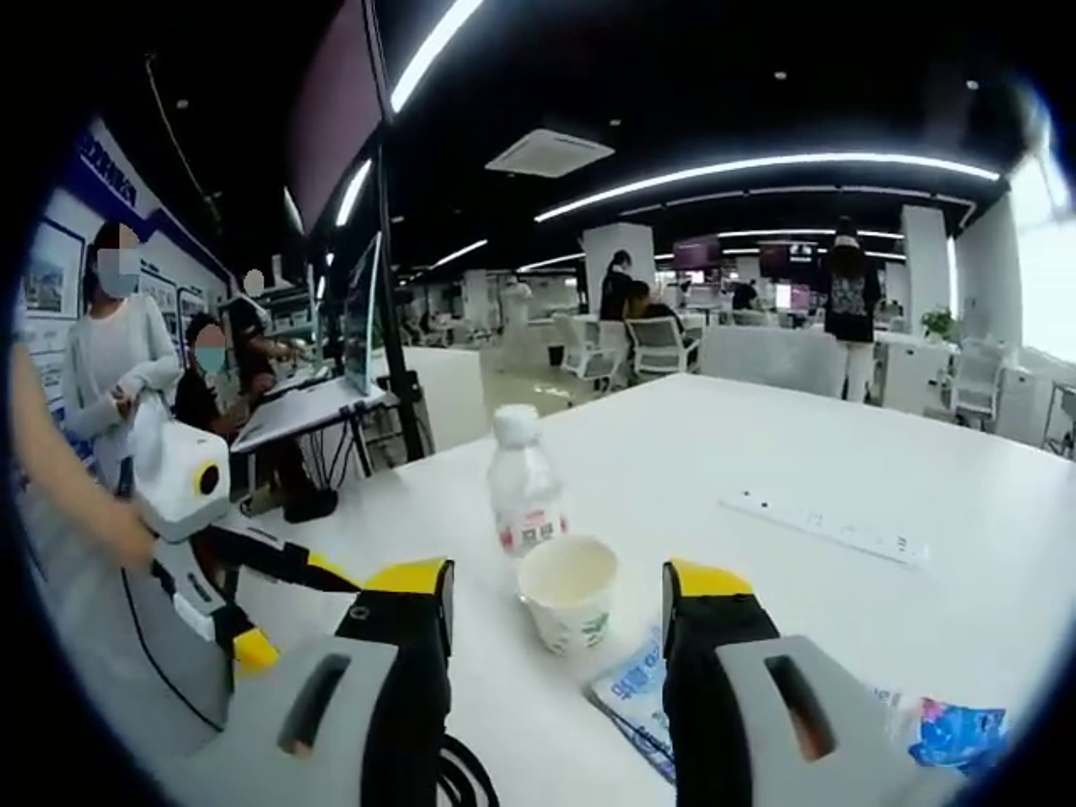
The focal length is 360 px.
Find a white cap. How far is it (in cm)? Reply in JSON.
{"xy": [516, 427], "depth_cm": 24.8}
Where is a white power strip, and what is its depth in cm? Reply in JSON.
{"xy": [764, 505], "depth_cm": 37.9}
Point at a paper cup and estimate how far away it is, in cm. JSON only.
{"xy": [569, 572], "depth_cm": 23.2}
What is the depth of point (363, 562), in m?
0.342
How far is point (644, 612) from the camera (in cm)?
26.1
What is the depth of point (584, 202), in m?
4.282
